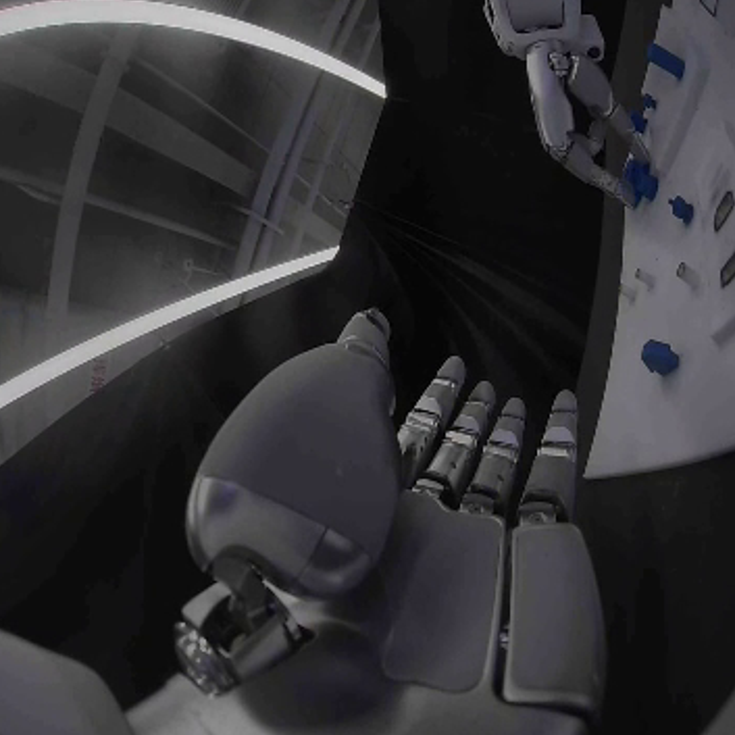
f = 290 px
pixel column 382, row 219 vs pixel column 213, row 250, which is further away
Farther: pixel column 213, row 250

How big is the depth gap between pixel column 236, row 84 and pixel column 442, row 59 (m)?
I'd say 0.68 meters.

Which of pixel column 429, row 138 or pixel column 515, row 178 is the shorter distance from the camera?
I'd say pixel column 515, row 178.

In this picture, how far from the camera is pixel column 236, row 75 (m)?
1.67 meters.

